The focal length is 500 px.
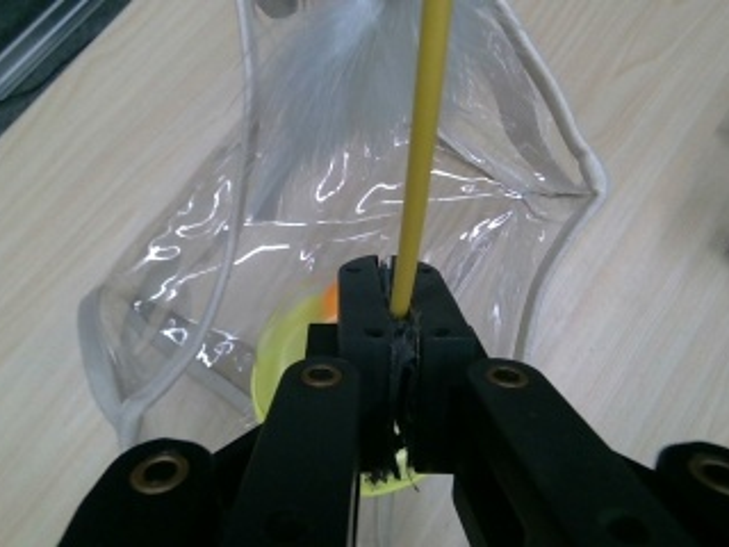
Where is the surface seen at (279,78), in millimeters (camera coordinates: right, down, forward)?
(-65, -148, 371)

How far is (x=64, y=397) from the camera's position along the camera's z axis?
32.3 centimetres

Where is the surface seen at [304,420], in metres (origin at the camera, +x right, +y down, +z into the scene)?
(-0.008, 0.019, 0.064)

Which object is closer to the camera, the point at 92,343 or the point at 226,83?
the point at 92,343

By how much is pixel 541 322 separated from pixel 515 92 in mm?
194

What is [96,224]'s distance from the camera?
0.345 m

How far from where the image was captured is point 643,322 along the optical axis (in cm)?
36.5

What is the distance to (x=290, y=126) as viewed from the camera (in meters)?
0.364

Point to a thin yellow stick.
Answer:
(422, 147)

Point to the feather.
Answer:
(338, 69)

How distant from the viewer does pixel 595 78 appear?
39.7cm

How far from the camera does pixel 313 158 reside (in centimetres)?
36.0

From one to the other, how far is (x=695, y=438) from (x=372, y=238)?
0.265 m

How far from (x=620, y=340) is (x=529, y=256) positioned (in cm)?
8.8

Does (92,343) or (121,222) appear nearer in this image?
(92,343)

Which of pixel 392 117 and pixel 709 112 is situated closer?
pixel 392 117

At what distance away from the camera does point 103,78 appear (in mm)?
366

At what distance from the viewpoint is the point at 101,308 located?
0.332 metres
